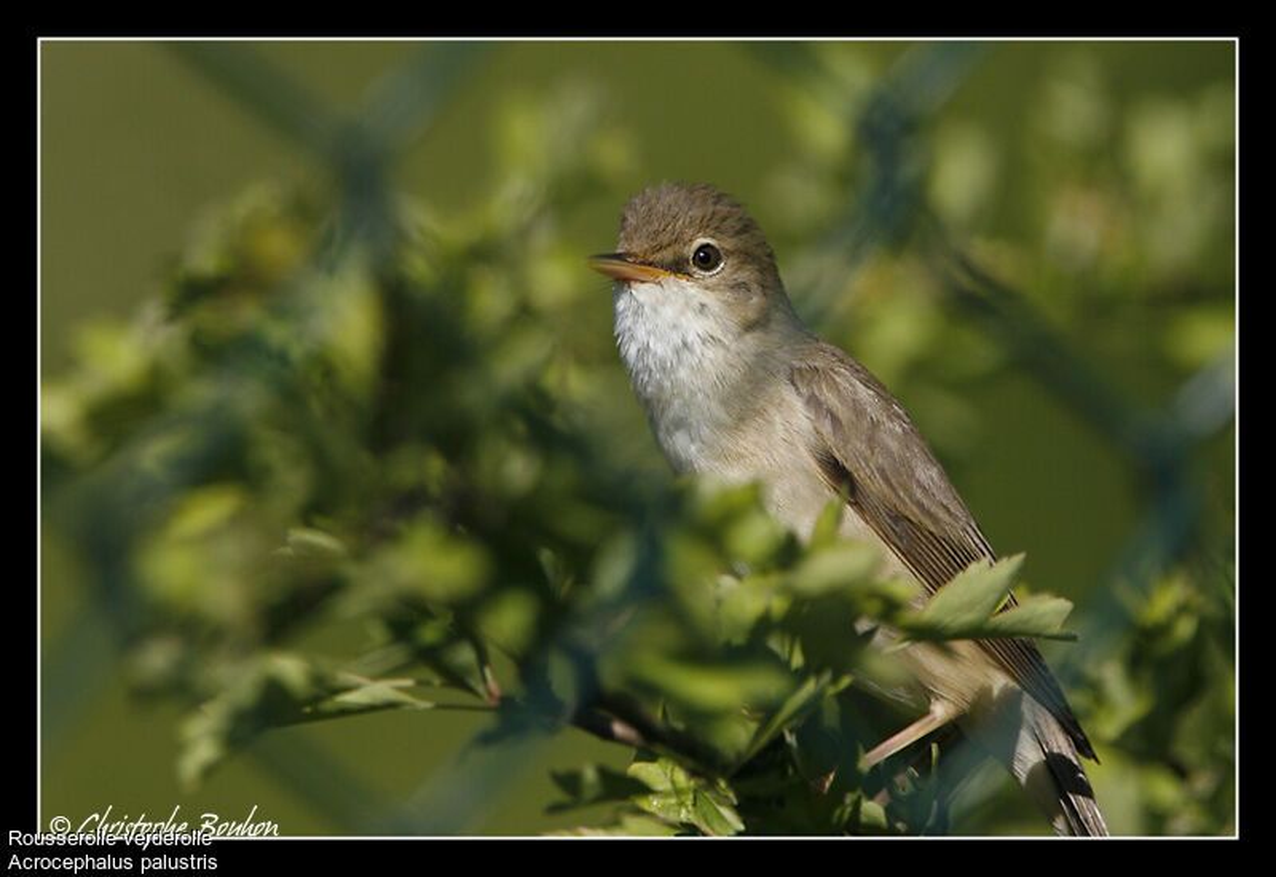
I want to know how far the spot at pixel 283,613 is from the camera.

258 millimeters

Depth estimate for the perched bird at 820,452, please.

319 millimeters

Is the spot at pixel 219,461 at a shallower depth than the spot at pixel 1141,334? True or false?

true

